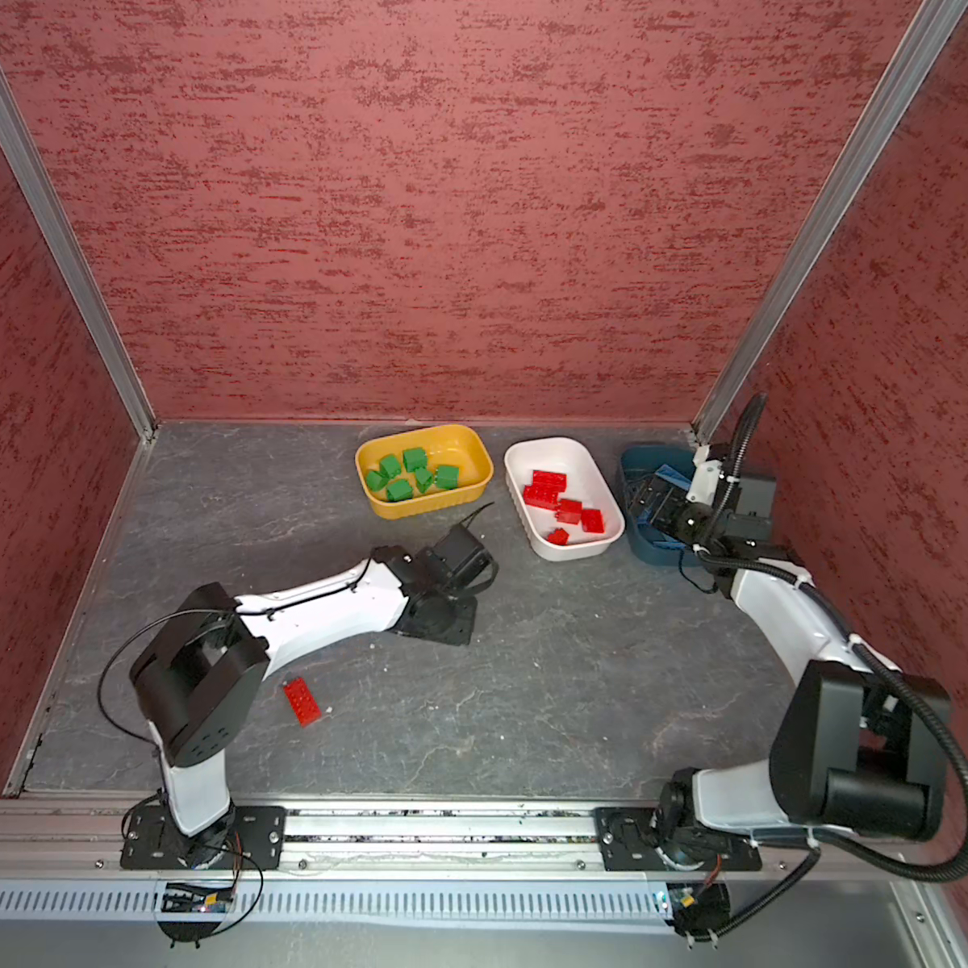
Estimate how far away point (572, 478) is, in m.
1.153
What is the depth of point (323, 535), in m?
1.074
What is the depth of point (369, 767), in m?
0.819
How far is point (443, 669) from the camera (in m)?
0.909
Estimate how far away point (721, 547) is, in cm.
66.5
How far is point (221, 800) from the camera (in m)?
0.639
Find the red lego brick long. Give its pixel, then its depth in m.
(306, 708), 0.853 m
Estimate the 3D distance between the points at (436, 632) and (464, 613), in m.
0.047
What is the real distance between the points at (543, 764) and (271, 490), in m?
0.670
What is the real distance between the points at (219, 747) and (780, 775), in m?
0.473
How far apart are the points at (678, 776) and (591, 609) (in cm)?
30.8
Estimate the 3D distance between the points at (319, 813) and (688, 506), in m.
0.651
